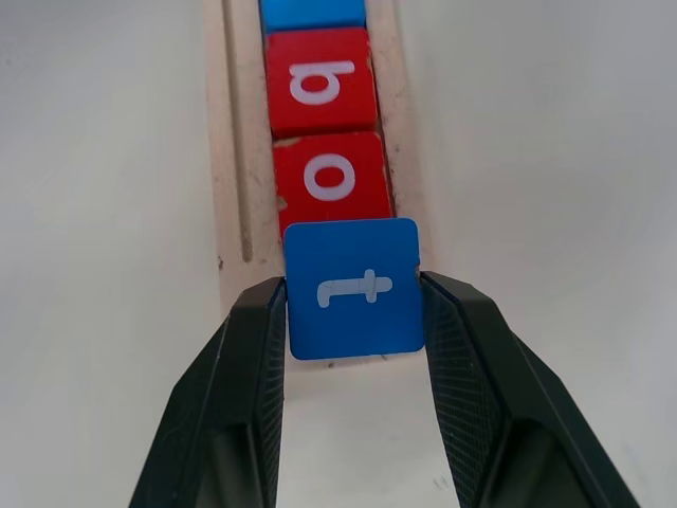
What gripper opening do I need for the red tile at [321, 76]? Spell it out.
three centimetres
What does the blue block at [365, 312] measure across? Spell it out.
three centimetres
